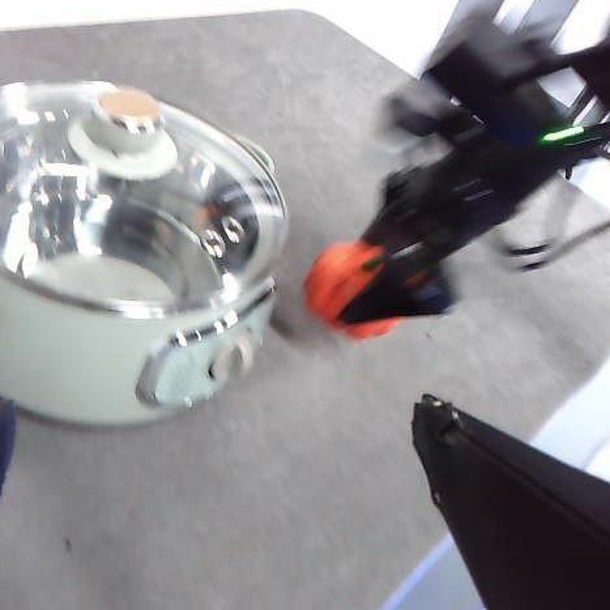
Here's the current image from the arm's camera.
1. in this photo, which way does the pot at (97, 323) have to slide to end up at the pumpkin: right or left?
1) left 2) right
2
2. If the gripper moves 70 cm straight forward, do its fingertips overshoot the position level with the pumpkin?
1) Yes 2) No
1
